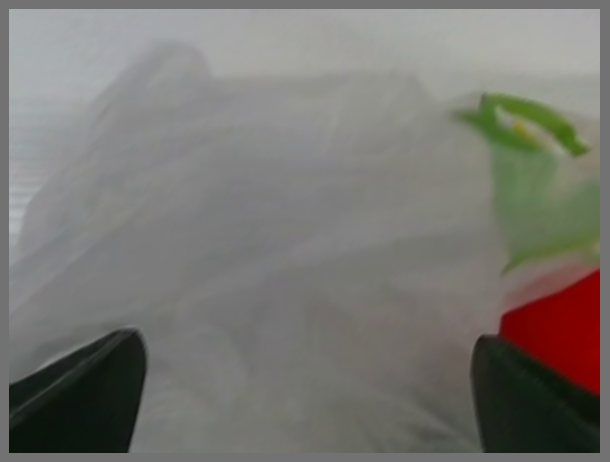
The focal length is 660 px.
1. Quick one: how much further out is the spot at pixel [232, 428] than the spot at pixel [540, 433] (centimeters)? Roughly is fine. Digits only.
11
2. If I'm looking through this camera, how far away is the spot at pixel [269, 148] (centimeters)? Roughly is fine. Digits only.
21
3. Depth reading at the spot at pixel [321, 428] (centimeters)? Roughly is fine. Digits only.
21
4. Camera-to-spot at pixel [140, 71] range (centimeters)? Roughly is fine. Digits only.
20
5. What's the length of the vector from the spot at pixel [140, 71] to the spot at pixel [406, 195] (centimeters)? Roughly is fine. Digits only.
9
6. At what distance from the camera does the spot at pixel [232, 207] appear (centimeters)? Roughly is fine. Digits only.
20
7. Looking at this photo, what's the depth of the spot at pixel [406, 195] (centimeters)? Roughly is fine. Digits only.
22
